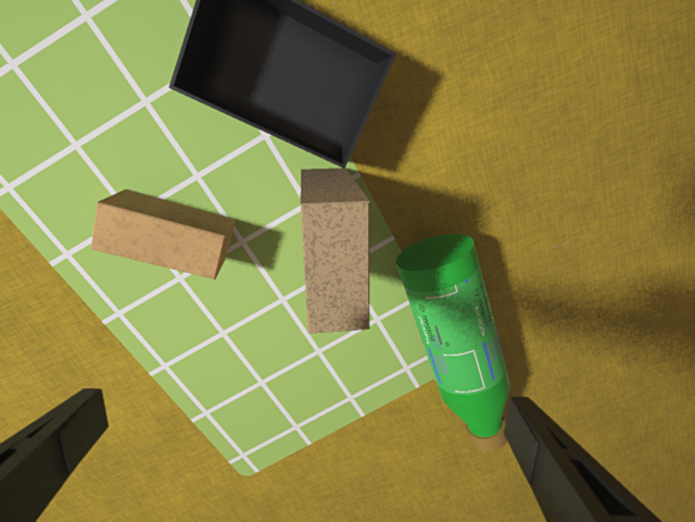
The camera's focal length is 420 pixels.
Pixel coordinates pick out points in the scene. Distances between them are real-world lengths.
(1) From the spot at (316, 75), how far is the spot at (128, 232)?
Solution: 0.143 metres
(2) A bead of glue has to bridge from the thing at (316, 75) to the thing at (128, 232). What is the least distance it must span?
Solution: 0.063 metres
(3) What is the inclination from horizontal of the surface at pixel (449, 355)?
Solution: 33 deg
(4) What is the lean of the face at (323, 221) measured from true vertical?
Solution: 90 deg
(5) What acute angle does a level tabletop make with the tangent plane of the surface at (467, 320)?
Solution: 7 deg
